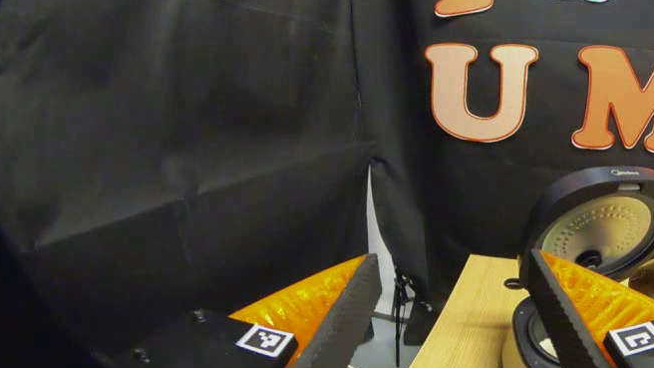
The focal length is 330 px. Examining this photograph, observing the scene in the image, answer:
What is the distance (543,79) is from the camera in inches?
25.03

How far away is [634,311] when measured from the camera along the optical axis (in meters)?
0.064

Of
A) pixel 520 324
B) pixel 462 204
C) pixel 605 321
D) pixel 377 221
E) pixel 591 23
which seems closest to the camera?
pixel 605 321

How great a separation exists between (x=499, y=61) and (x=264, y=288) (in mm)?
890

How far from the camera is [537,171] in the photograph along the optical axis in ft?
2.414

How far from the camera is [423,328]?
1.220m

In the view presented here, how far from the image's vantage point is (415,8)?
80.8 centimetres

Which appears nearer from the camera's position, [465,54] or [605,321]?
[605,321]

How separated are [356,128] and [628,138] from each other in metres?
0.819

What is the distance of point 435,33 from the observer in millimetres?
795

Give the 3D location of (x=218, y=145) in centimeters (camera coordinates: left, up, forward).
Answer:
(21.3, 7.1, 59.1)

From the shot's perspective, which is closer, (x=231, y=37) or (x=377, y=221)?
(x=231, y=37)

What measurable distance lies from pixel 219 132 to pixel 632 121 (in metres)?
0.972

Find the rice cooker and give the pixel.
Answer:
[532,366]

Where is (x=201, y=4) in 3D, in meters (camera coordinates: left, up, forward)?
(0.276, 0.345, 0.490)

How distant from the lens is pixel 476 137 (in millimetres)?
816

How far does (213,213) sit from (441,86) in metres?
0.715

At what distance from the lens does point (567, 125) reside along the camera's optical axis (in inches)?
24.94
